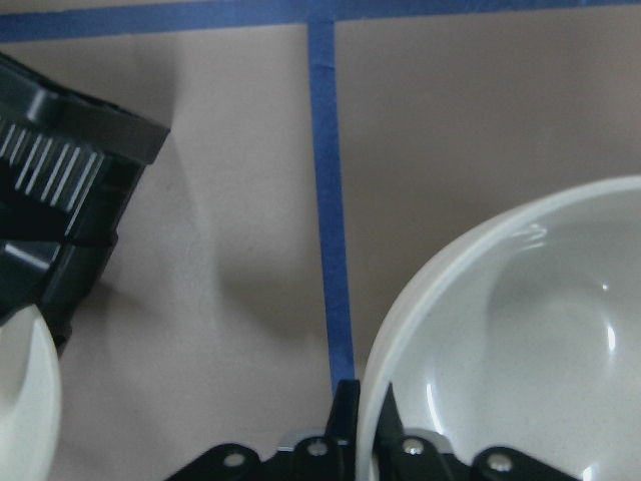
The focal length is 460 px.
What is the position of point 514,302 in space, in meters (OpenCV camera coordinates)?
(0.076, 0.025, 0.185)

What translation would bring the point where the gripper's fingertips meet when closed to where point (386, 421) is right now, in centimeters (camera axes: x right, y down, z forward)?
(0.5, -0.8, -3.2)

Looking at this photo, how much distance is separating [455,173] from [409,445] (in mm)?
114

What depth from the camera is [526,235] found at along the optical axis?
17.1 centimetres

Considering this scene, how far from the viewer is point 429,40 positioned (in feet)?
0.597

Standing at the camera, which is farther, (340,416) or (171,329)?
(171,329)

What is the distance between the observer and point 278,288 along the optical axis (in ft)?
0.643

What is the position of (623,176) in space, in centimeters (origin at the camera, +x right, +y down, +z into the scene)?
(12.6, -2.7, 19.5)

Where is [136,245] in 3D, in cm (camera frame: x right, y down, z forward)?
(-7.8, 0.2, 19.3)

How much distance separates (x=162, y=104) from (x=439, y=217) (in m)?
0.121

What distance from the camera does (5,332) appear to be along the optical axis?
0.522 feet

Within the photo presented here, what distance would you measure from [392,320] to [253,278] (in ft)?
0.218

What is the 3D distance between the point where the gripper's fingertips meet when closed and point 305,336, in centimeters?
4.7

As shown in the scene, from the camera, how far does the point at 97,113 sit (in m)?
0.143

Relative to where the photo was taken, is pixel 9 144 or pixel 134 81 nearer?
pixel 9 144

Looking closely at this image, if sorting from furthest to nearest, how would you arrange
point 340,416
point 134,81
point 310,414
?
1. point 310,414
2. point 134,81
3. point 340,416

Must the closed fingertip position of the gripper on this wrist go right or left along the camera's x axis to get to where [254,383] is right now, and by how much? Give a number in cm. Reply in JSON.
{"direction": "left", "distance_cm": 4.2}

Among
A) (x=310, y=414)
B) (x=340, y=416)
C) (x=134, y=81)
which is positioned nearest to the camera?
(x=340, y=416)

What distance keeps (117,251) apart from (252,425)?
0.095m

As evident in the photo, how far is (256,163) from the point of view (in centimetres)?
18.8

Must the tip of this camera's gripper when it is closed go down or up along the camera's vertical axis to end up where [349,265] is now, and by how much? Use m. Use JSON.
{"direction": "up", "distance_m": 0.048}

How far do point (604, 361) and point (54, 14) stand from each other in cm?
25.7

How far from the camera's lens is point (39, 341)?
0.510 feet

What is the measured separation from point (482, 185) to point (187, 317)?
5.34 inches

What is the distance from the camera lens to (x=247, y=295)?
196 mm

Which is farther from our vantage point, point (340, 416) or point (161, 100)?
point (161, 100)

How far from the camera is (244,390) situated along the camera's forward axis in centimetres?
20.2
